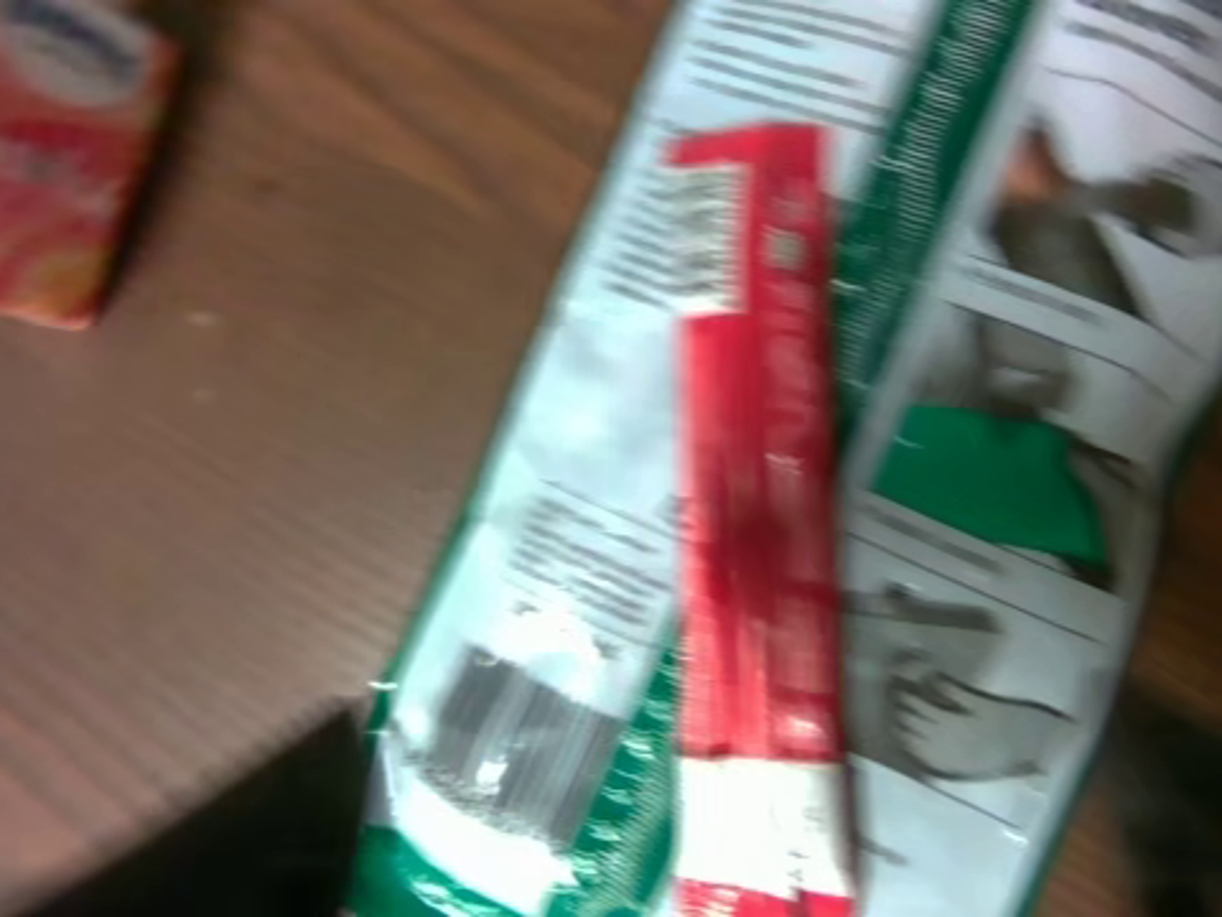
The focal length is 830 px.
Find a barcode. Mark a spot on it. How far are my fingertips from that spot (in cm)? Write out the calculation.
Where the fingertips would meet: pixel (713, 758), depth ≈ 9.5 cm
Barcode: pixel (709, 233), depth ≈ 16.0 cm
Forward = object depth - fingertip depth = 16.0 - 9.5 = 6.5 cm
Right of the fingertips ≈ -0.1 cm
Down from the fingertips ≈ -7.8 cm
Straight-line distance = sqrt(forward^2 + right^2 + down^2) = sqrt(6.5^2 + (-0.1)^2 + (-7.8)^2) = 10.2 cm
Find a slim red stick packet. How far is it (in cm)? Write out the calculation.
Location: (765, 857)
Opposite edges: (688, 521), (833, 520)
Span in the image = sqrt((833 - 688)^2 + (521 - 520)^2) = 145 px
Actual span ≈ 2.7 cm
Depth = focal length * actual span / span in the image = 830 * 2.7 / 145 = 15.5 cm
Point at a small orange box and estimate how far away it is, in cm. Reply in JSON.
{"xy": [42, 75], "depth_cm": 16.7}
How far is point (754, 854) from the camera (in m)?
0.156
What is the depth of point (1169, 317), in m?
0.151
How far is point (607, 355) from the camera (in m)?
0.172
